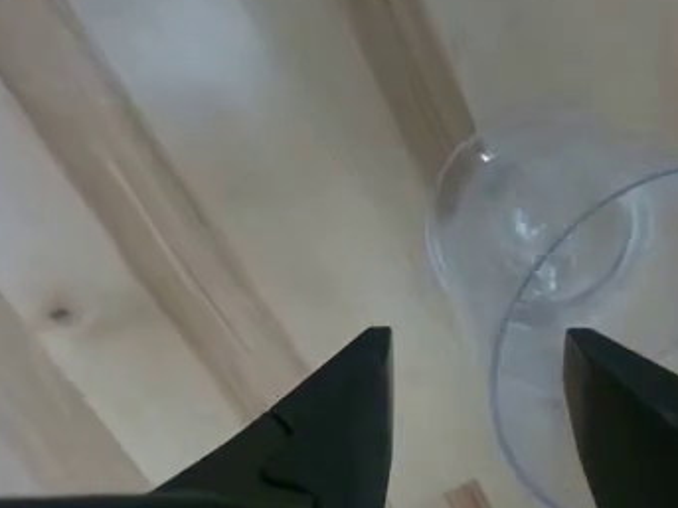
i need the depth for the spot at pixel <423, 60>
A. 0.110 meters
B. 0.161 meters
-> B. 0.161 meters
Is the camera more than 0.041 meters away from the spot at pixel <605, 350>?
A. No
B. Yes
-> B. Yes
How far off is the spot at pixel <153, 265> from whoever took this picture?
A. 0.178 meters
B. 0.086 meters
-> A. 0.178 meters
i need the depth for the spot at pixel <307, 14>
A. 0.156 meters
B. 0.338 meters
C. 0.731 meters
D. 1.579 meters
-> A. 0.156 meters
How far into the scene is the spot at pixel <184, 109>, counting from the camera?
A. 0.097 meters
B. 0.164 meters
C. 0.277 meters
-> B. 0.164 meters
